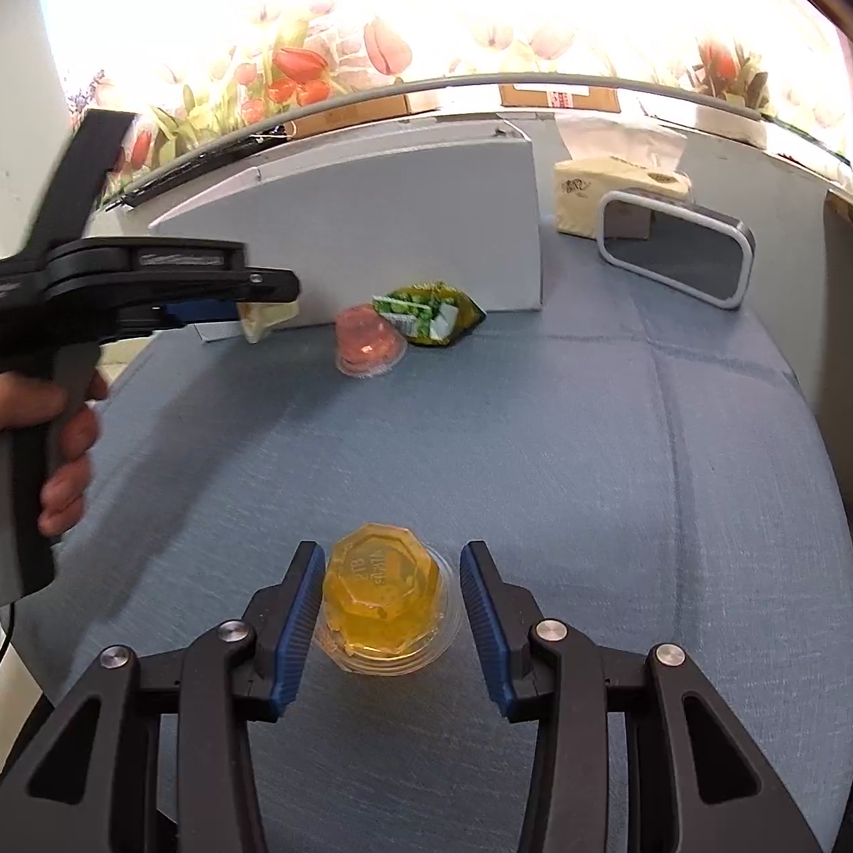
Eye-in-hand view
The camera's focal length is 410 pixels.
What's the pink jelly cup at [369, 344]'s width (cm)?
Close to 4.5 cm.
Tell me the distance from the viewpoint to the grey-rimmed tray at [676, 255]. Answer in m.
Estimated at 0.237 m.
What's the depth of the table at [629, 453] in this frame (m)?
Estimated at 0.170 m.
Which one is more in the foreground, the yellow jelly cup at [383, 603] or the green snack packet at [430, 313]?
Pretty sure it's the yellow jelly cup.
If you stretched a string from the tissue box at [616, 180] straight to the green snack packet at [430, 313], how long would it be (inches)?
Close to 9.6 in.
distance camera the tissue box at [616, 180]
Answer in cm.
I'd say 27.1 cm.
